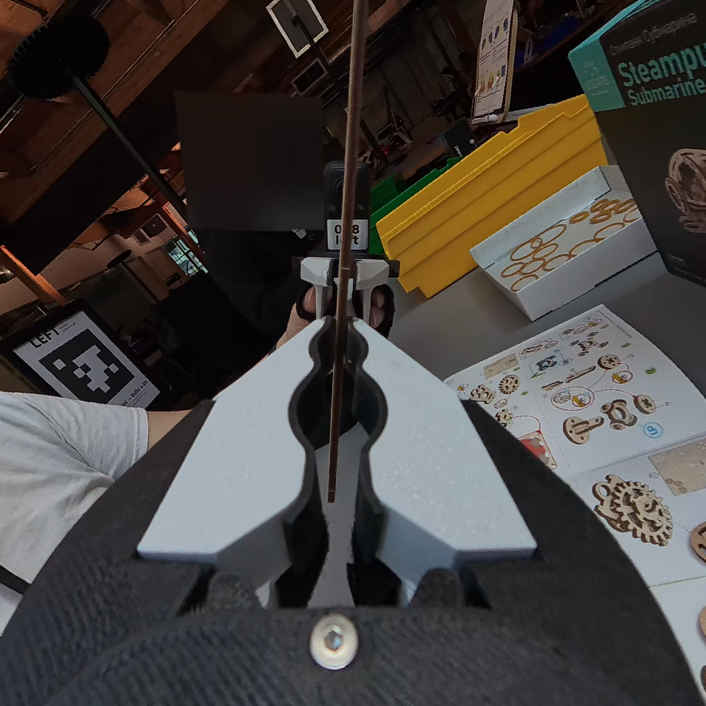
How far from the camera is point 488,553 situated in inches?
2.54

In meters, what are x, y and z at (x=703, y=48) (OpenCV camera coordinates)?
(0.139, -0.121, 0.170)

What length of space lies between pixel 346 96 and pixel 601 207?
5.41m

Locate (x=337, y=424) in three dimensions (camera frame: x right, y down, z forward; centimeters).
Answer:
(-0.7, 2.9, 16.6)

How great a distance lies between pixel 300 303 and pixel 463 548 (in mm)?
303

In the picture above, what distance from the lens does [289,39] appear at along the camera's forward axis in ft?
7.97

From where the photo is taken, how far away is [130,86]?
14.779ft

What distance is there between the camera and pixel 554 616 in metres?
0.06

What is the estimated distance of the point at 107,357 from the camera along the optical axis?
944mm

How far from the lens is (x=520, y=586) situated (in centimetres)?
6.0

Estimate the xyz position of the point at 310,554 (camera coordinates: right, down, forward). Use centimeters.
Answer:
(-3.3, 14.7, 29.7)

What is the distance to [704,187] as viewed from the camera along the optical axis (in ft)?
0.72

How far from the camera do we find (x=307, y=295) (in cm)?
35.0

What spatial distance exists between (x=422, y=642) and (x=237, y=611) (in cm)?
2.4

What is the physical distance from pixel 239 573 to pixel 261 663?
0.02 meters

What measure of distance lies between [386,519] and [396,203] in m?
0.97

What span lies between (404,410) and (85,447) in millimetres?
495

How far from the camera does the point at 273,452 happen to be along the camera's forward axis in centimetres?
8.1
